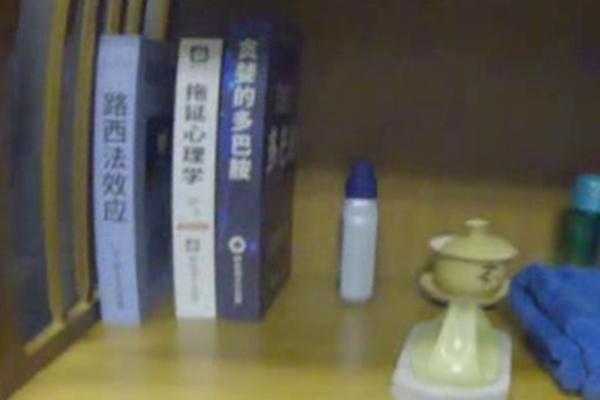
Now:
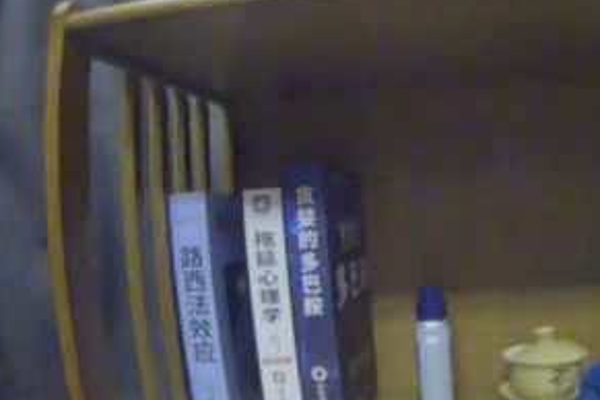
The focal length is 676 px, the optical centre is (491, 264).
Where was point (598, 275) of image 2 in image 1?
[536, 175]
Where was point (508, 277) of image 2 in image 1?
[442, 165]
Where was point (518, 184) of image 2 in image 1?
[465, 75]
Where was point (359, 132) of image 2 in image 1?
[308, 2]
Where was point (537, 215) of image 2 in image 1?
[479, 109]
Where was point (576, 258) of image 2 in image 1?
[515, 155]
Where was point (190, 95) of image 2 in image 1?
out of view
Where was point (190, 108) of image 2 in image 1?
out of view
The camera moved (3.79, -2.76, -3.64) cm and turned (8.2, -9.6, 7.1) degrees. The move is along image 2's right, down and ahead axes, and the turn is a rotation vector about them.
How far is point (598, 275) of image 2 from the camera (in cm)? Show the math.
Match in image 1: (536, 175)
Lens distortion: too large to triangulate
Estimated depth ≈ 74.9 cm
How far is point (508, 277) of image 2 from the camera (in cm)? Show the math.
Match in image 1: (442, 165)
Lens distortion: too large to triangulate
Estimated depth ≈ 74.4 cm
